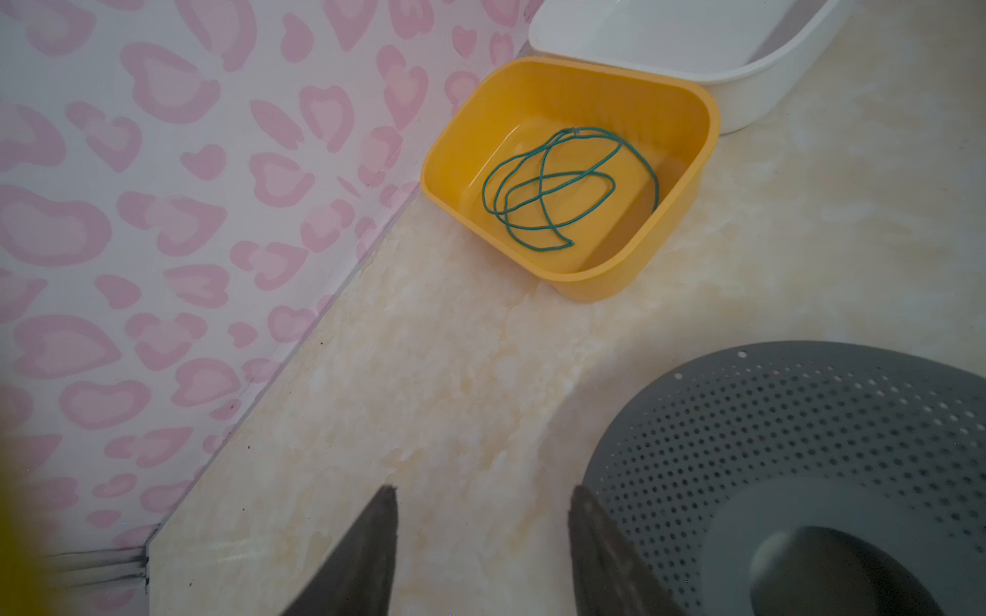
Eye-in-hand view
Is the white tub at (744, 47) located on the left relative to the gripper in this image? Nope.
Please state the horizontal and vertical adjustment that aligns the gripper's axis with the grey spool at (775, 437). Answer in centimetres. 13.2 cm to the right, then 2.8 cm down.
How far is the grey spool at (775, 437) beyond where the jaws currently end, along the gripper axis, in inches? ~1.9 in.
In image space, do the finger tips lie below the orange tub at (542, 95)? Yep.
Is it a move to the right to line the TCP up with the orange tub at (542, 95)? Yep.
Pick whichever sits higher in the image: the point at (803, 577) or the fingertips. The fingertips.
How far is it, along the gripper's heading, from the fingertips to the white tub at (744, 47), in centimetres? ~29.9 cm.
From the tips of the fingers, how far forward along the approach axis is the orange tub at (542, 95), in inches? ~13.7 in.
